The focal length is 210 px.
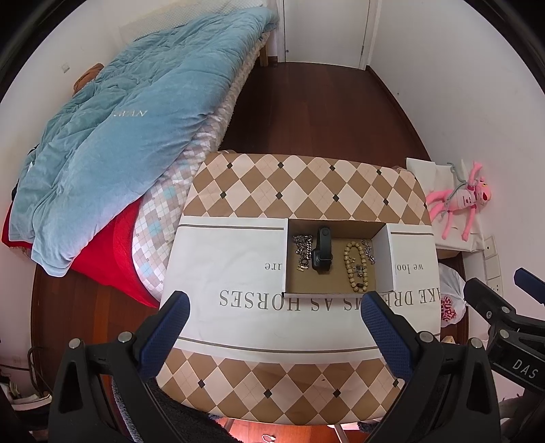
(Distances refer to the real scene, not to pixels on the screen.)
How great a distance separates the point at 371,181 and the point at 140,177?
0.511 m

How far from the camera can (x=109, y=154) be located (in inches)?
12.12

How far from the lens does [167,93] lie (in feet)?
1.252

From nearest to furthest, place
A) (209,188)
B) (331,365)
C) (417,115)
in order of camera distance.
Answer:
(331,365)
(209,188)
(417,115)

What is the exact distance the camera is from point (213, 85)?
47.0 cm

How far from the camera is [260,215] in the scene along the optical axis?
0.417 meters

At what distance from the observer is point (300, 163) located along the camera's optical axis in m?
0.468

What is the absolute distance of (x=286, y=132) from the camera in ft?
3.733

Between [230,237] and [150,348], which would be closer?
[150,348]

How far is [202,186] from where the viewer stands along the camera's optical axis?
1.491ft

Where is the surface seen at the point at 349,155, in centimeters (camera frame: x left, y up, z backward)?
(-42.1, 41.9, -105.5)

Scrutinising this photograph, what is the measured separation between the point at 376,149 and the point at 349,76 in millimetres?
1061

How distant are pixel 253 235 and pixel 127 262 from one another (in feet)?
0.896

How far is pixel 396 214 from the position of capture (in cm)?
40.6

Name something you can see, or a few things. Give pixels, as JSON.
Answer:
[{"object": "cardboard box", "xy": [336, 259]}]

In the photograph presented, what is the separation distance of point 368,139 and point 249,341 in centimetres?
126.3

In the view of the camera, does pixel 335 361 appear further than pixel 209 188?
No

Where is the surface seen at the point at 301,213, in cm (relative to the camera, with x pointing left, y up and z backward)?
(-5.5, 3.5, -41.5)
